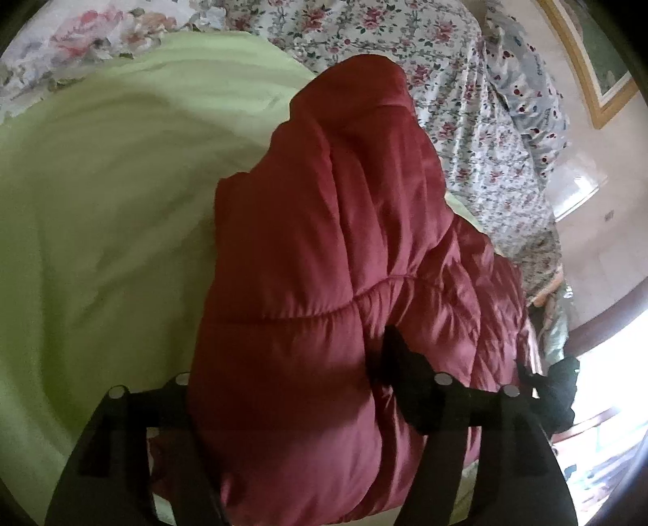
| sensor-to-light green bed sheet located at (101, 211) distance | 4.7 inches. |
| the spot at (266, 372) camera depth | 2.9 inches. |
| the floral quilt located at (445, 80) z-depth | 13.6 inches. |
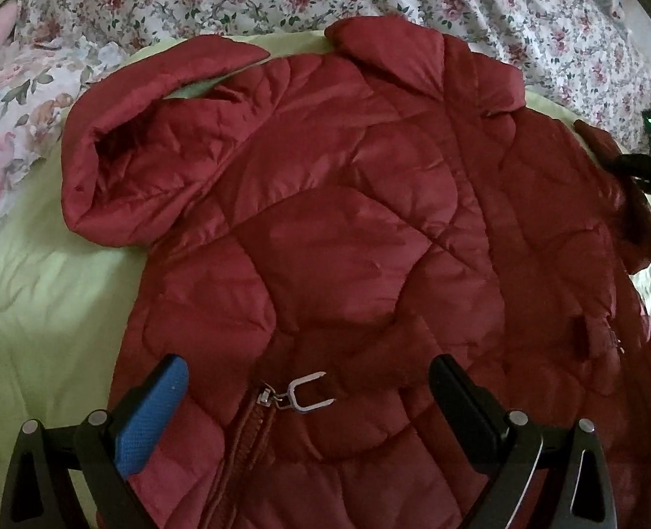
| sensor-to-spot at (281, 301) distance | 5.8 inches. |
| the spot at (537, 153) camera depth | 9.5 inches. |
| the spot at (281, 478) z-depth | 4.2 inches. |
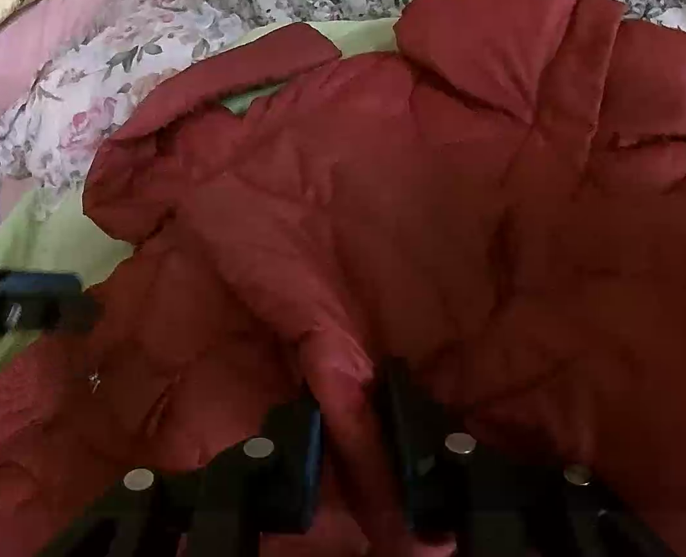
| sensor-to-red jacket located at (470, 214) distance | 7.5 inches. |
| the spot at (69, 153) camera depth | 18.0 inches. |
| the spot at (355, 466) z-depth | 4.3 inches. |
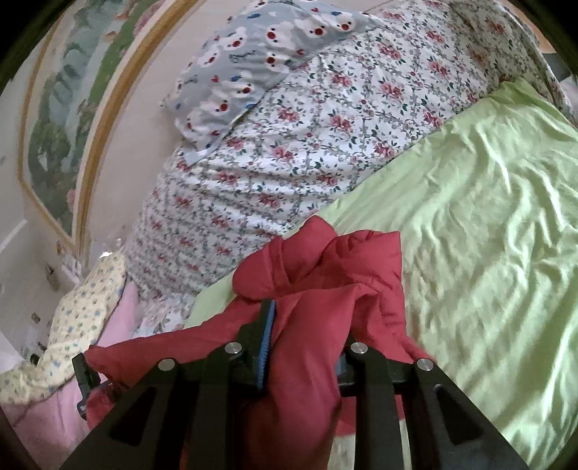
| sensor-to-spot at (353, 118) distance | 16.3 inches. |
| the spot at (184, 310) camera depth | 29.5 inches. |
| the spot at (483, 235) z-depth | 8.4 inches. |
